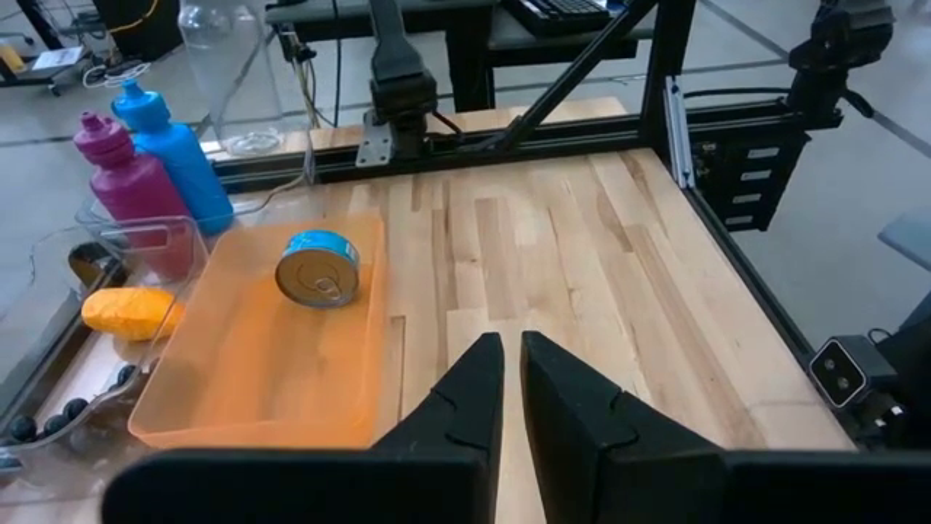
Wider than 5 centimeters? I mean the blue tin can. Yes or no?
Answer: Yes
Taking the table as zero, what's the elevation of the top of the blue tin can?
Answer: It reaches 8.7 centimeters.
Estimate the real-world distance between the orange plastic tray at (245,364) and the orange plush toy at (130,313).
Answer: Just about 13.1 centimeters.
